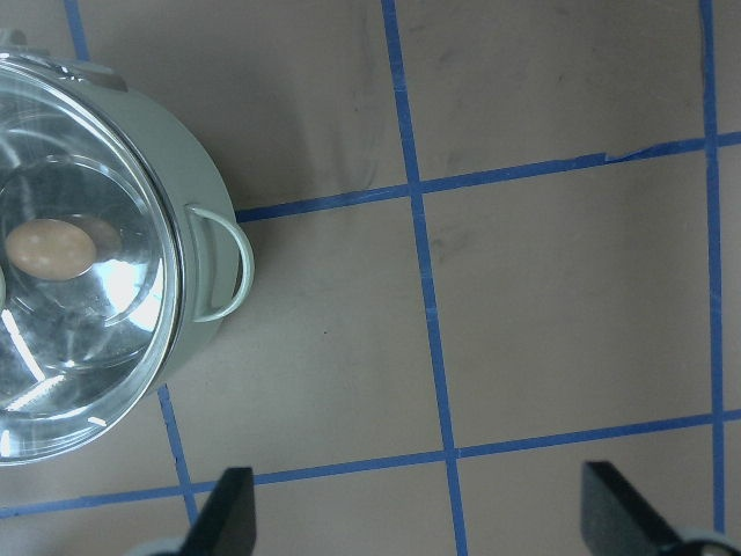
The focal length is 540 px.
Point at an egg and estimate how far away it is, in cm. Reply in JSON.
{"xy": [48, 248], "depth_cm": 37.3}
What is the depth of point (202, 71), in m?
0.416
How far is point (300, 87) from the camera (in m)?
0.417
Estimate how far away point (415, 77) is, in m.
0.415
